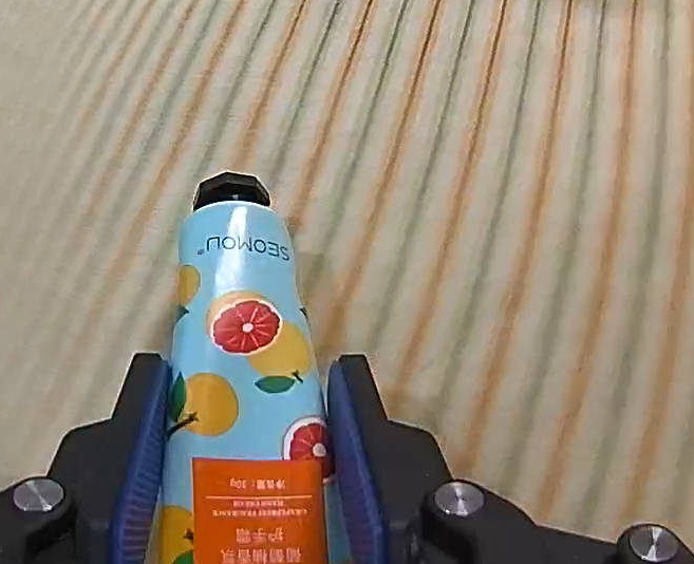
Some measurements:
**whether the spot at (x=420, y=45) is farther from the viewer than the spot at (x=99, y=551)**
yes

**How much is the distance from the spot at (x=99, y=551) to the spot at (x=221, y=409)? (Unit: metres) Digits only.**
0.039

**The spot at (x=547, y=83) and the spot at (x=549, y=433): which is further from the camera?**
spot at (x=547, y=83)

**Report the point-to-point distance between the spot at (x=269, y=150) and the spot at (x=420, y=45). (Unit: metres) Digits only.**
0.049

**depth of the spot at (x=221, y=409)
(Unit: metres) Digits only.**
0.109

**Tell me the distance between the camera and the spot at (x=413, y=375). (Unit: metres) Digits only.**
0.135

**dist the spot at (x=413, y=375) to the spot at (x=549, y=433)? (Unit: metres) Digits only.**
0.031

